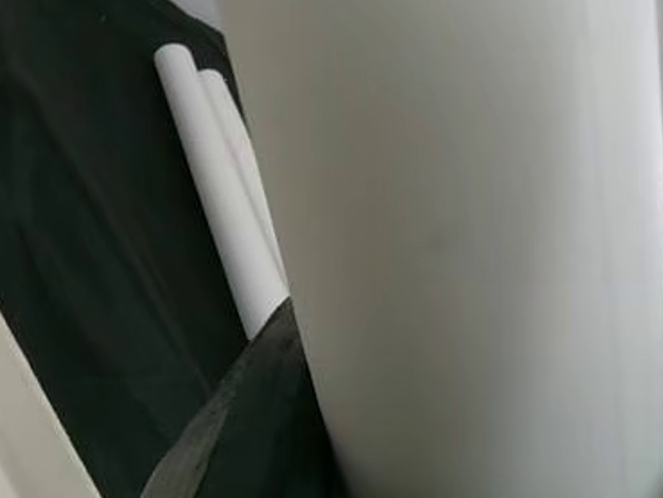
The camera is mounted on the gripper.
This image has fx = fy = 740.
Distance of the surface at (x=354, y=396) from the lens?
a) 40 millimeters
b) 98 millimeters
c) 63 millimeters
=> c) 63 millimeters
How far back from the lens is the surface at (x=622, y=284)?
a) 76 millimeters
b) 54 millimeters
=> b) 54 millimeters
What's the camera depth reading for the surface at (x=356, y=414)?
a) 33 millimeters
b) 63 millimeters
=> b) 63 millimeters
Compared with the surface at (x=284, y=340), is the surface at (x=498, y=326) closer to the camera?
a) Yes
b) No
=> a) Yes
